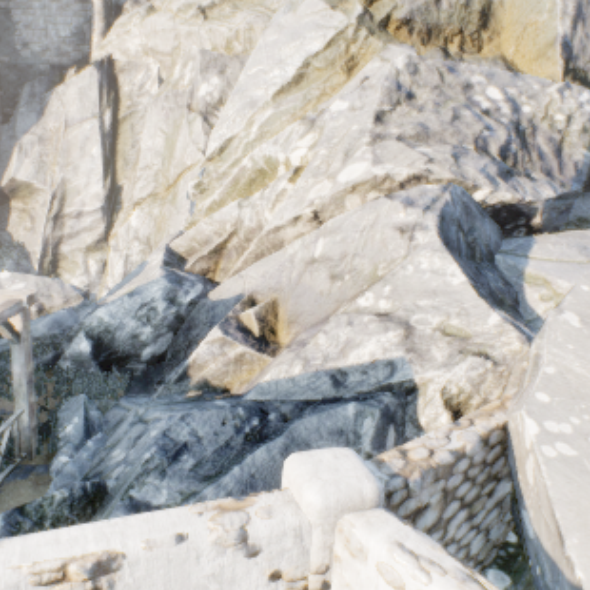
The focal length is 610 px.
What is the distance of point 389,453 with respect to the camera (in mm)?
6054

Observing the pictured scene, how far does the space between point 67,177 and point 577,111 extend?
2565 cm

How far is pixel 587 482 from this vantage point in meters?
5.78

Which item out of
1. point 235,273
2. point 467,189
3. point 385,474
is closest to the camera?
point 385,474

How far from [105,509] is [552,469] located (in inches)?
203

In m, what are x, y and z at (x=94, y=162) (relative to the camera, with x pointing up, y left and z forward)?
(7.19, 10.97, 32.10)

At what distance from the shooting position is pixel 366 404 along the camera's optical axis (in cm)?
841

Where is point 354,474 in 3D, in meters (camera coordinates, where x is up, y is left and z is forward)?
(-1.52, -0.49, 5.24)

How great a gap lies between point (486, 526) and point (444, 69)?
1269 centimetres

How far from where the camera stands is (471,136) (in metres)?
15.2

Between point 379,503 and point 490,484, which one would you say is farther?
point 490,484

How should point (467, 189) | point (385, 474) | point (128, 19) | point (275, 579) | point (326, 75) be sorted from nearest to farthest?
point (275, 579)
point (385, 474)
point (467, 189)
point (326, 75)
point (128, 19)

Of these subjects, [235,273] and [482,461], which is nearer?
[482,461]

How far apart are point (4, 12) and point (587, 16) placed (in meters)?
30.4

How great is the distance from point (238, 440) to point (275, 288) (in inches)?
205

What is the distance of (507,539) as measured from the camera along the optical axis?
26.1 feet

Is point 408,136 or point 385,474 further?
point 408,136

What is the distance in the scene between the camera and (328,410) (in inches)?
326

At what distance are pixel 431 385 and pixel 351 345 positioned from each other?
148 cm

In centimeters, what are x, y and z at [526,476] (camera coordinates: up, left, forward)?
(-187, -236, 657)

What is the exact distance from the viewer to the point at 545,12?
72.1 ft

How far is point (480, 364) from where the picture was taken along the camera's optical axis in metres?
8.33

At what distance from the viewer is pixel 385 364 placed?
29.5ft
